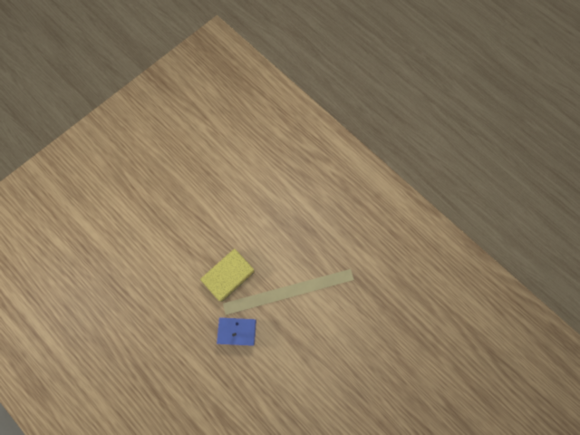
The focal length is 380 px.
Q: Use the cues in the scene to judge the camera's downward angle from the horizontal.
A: 75°
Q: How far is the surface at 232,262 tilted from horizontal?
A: 0°
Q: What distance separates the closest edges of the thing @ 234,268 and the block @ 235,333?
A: 3.1cm
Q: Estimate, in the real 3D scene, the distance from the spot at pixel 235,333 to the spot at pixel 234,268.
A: 12.5cm
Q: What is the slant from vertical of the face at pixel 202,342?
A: 90°
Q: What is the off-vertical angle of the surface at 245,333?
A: 90°
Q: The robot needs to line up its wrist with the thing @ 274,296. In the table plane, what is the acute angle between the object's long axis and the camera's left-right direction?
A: 15°
